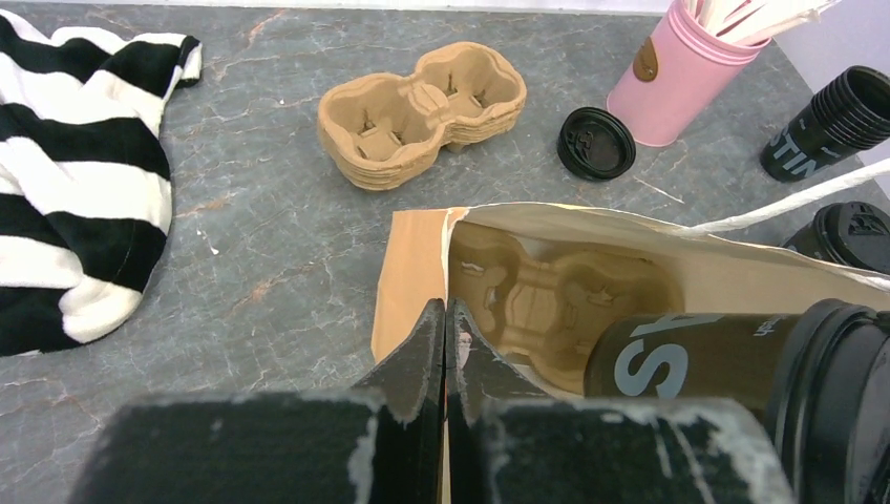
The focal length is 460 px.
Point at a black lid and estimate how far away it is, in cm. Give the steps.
Position in the image: (594, 144)
Edges: (561, 128), (632, 163)
Size in the image = √((632 − 561)² + (163 − 128)²) = 79 px
Physical size ≈ 9.4 cm
Depth = focal length × physical size / size in the image = 460 × 9.4 / 79 = 54.7 cm
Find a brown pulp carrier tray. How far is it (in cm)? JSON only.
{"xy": [390, 116], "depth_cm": 46.3}
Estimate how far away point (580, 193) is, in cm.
52.5
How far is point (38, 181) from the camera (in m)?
0.345
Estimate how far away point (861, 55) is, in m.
0.680
